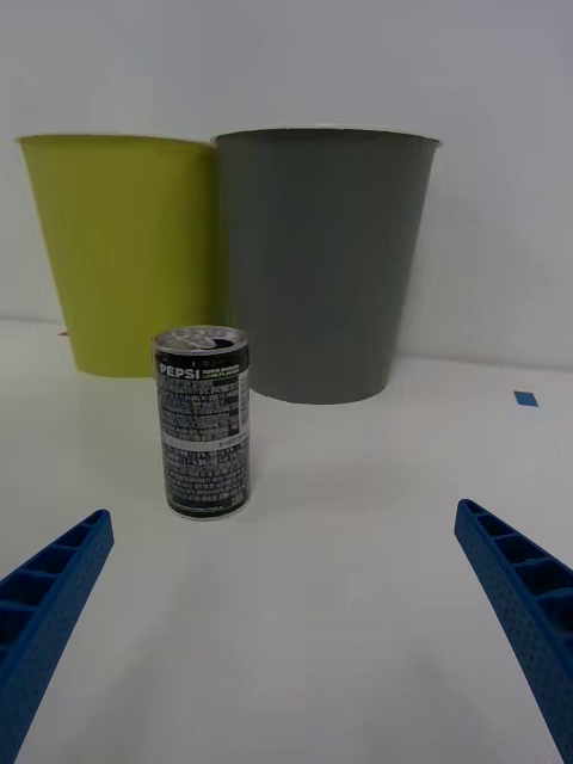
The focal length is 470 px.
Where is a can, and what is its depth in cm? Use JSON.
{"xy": [202, 386], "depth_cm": 24.3}
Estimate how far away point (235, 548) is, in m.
0.253
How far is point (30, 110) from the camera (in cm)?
58.3
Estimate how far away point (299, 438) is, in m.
0.377
